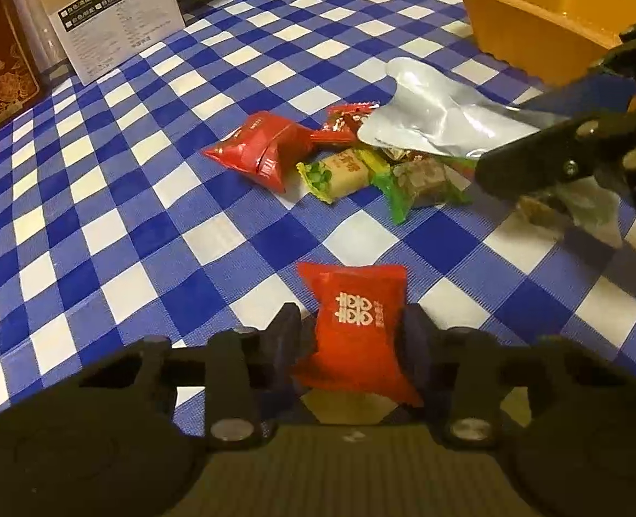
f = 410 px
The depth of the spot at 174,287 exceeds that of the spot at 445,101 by 2.3 inches.
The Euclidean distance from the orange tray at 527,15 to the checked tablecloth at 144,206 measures 10.6 inches.
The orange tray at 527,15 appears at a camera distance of 7.9 inches.
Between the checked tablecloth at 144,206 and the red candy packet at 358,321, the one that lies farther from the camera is the checked tablecloth.
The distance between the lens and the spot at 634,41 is 4.0 inches.
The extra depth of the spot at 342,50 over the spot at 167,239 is 3.4 inches.
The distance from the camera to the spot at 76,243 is 8.8 inches.
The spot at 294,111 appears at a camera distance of 10.3 inches.
